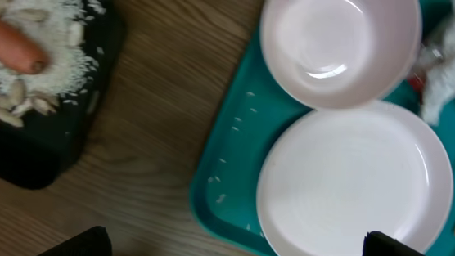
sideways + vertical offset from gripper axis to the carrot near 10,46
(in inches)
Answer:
Left by 7.2 inches; up by 2.1 inches
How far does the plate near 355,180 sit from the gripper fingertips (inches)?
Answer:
8.3 inches
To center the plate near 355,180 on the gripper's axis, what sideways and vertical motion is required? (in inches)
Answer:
Right by 4.7 inches; down by 3.0 inches
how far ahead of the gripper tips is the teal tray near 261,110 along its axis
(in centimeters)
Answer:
17.6 centimeters
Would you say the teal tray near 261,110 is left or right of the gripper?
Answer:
Right
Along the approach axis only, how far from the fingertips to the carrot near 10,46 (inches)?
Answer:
6.1 inches
